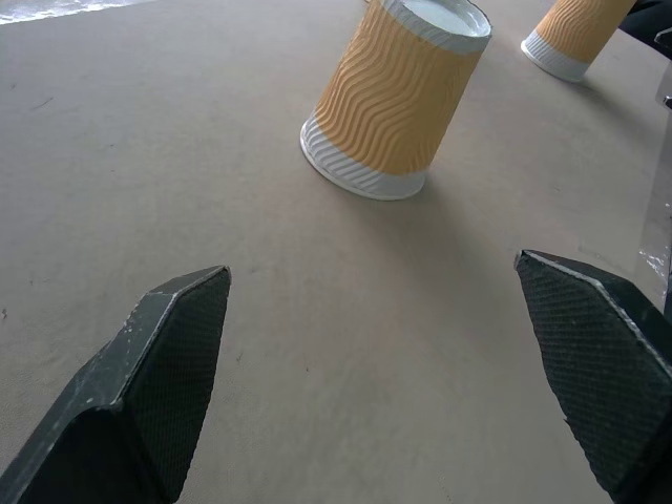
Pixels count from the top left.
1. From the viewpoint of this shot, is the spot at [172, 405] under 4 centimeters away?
No.
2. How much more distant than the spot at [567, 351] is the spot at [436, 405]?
7.1 centimeters.
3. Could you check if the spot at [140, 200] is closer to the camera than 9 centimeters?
No.
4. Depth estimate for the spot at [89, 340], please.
12.5 centimeters.
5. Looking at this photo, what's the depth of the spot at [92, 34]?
21.4 centimeters.
